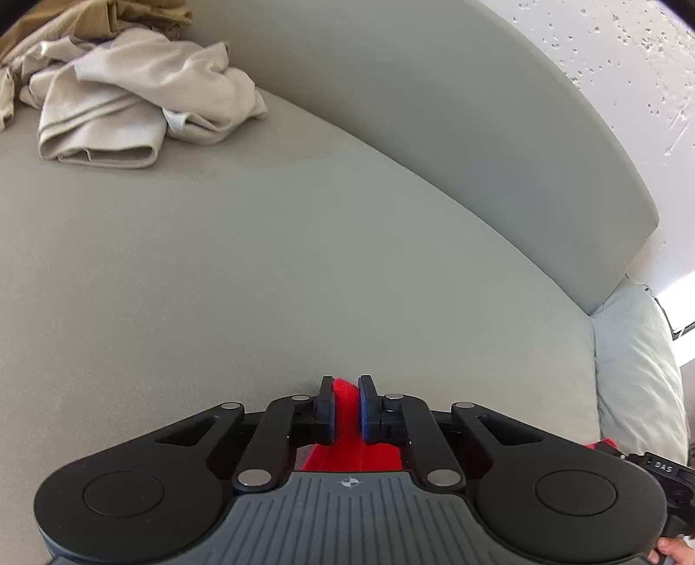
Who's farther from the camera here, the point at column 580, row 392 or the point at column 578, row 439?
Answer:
the point at column 580, row 392
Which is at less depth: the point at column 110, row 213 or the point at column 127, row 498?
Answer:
the point at column 127, row 498
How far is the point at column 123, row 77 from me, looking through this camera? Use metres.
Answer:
0.152 metres
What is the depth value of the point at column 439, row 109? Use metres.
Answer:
0.337 metres
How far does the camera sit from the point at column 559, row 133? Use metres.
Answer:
0.331 metres
